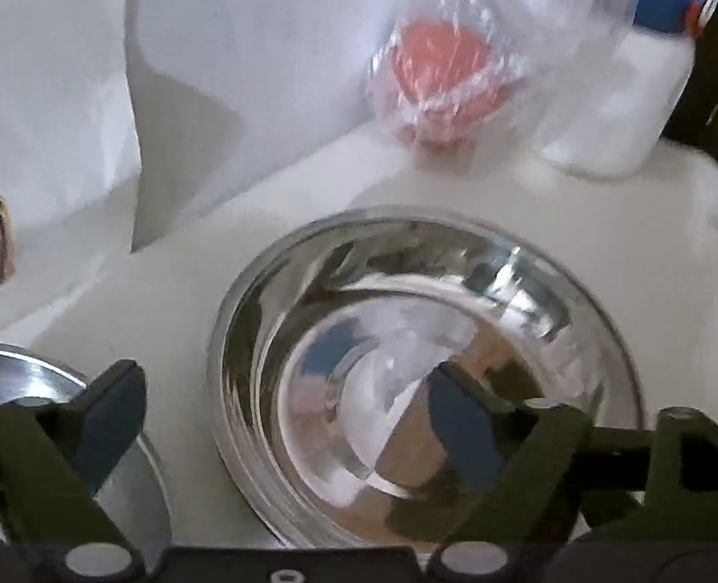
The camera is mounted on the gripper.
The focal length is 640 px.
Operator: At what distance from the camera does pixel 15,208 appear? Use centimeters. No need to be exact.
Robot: approximately 20 centimeters
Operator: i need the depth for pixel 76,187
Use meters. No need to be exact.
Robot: approximately 0.22 meters
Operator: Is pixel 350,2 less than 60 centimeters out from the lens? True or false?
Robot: true
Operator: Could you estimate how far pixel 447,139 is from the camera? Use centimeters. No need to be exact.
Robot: approximately 33 centimeters
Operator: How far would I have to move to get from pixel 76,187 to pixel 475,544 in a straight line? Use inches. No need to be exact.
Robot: approximately 8 inches
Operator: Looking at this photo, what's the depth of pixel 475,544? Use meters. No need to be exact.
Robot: approximately 0.07 meters
